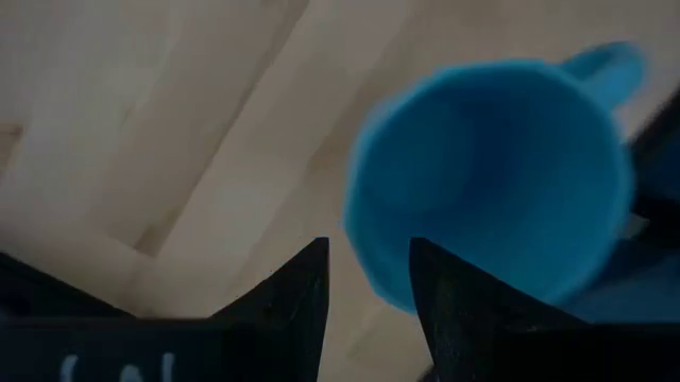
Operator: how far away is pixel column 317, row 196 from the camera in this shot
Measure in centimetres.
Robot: I'd say 18.9 centimetres.
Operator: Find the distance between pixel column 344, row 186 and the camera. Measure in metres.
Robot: It's 0.189 metres away.
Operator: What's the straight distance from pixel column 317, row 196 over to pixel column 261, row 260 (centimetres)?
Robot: Somewhere around 4.9 centimetres.
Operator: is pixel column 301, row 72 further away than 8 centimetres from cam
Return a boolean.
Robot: true
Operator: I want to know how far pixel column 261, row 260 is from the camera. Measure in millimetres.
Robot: The camera is 197 millimetres from pixel column 261, row 260.
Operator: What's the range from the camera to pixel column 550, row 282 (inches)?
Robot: Estimated at 4.3 inches.
